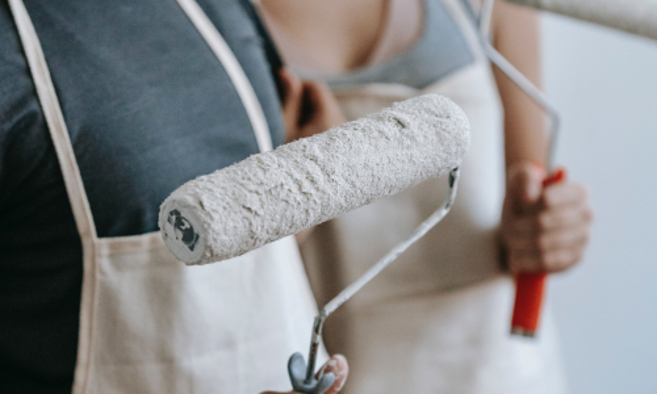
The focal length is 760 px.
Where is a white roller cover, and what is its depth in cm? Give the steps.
Position in the image: (314, 179)
Edges: (164, 237), (467, 121)
Span in the image = sqrt((467 - 164)**2 + (237 - 121)**2) = 324 px
True span ~ 22.0 cm
Distance from the camera = focal length * true span / span in the image = 760 * 22.0 / 324 = 51.6 cm
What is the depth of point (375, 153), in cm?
52.9
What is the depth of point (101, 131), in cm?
66.8
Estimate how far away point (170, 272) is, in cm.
70.1
